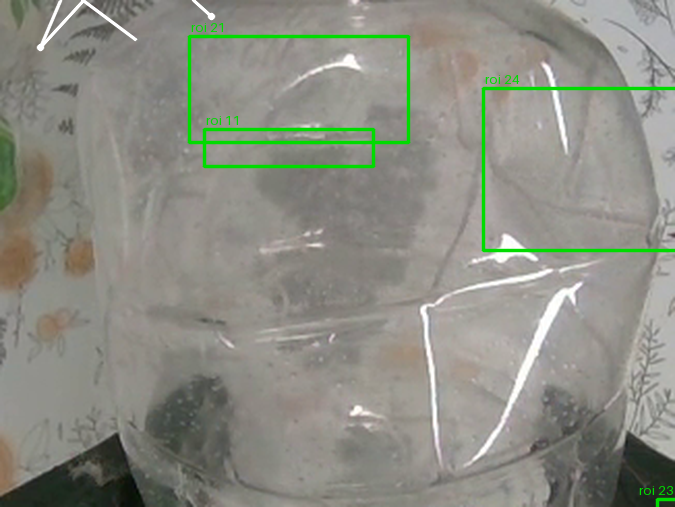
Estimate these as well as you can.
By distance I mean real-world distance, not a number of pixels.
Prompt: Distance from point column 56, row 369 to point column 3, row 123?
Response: About 12.5 centimetres

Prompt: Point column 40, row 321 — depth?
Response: About 41.3 centimetres

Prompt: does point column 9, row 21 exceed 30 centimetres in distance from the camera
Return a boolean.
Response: True

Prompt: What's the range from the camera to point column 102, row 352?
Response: About 39.9 centimetres

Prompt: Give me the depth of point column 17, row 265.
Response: About 42.5 centimetres

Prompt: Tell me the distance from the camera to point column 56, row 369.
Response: About 40.4 centimetres

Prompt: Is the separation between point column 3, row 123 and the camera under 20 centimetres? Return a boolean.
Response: False

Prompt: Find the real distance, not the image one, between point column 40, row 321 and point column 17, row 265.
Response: About 3.4 centimetres

